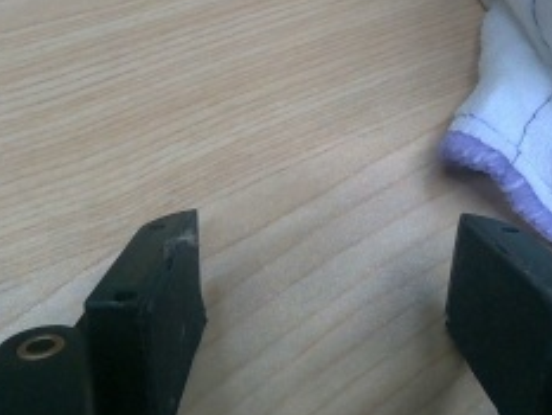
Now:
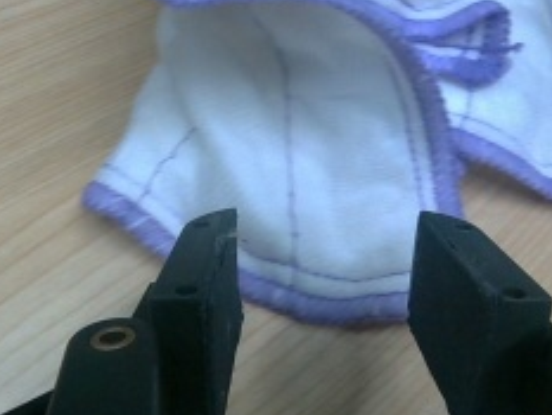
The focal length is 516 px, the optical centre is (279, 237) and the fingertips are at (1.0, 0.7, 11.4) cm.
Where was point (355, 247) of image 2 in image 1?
out of view
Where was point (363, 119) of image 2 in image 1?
out of view
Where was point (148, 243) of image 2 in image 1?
[522, 208]
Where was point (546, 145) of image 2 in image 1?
out of view
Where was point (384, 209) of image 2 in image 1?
out of view
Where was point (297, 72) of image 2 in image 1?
out of view
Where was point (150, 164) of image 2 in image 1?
[518, 122]
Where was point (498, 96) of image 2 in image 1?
out of view
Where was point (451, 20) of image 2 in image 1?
out of view
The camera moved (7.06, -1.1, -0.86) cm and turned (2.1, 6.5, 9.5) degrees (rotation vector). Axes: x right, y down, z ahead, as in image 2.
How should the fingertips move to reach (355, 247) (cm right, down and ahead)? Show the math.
Match in image 1: out of view, so can't triangulate
Depth: about 12.7 cm
Right of the camera = (x - centre x) * depth / focal length = (355 - 279) * 12.7 / 516 = 1.9 cm
Down from the camera = (y - centre y) * depth / focal length = (247 - 237) * 12.7 / 516 = 0.2 cm
From the fingertips = (right, down, depth) - fingertips = (1.9, 0.2, 12.7) - (1.0, 0.7, 11.4) = (0.9, -0.5, 1.3) cm
If I closed now, would that point be between the fingertips? maybe
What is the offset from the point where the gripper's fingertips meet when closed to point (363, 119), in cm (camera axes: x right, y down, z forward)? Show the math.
Match in image 1: out of view, so can't triangulate
Depth: about 13.4 cm
Right of the camera = (x - centre x) * depth / focal length = (363 - 279) * 13.4 / 516 = 2.2 cm
Down from the camera = (y - centre y) * depth / focal length = (119 - 237) * 13.4 / 516 = -3.1 cm
From the fingertips = (right, down, depth) - fingertips = (2.2, -3.1, 13.4) - (1.0, 0.7, 11.4) = (1.2, -3.8, 2.0) cm
If I closed now, would that point be between the fingertips? no
